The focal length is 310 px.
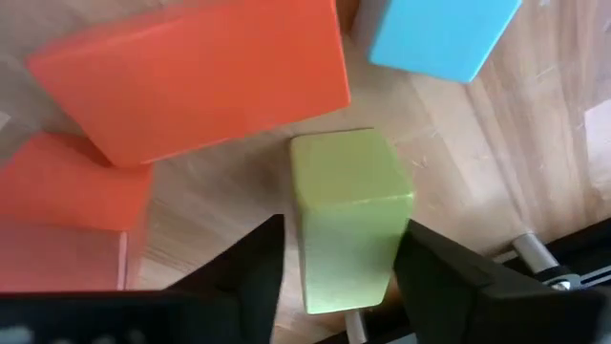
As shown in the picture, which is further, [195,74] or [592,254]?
[592,254]

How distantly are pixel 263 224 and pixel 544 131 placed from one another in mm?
105

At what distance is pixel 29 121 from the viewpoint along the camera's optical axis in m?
0.08

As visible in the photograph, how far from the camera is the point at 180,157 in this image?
0.317 ft

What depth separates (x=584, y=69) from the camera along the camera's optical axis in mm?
96

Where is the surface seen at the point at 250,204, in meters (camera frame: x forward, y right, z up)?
(0.115, -0.023, -0.012)

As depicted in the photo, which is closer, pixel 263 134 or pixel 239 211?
pixel 263 134

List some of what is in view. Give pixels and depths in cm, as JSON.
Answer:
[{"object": "red-orange bar", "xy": [200, 76], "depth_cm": 6.4}, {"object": "lime green block", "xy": [348, 215], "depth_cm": 7.7}, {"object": "light blue block", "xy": [441, 33], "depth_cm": 6.6}]

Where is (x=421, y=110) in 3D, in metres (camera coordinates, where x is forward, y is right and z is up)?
(0.098, 0.035, 0.020)

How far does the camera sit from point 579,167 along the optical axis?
12.7 cm

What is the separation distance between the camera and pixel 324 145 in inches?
3.61

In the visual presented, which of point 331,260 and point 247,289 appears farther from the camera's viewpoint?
point 331,260

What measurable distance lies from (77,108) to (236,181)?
5.1 cm

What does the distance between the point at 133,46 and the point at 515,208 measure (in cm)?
15.7

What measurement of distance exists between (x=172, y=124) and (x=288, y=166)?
0.142 feet

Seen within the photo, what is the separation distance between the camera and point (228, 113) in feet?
0.23

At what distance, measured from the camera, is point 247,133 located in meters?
0.07

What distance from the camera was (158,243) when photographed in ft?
0.40
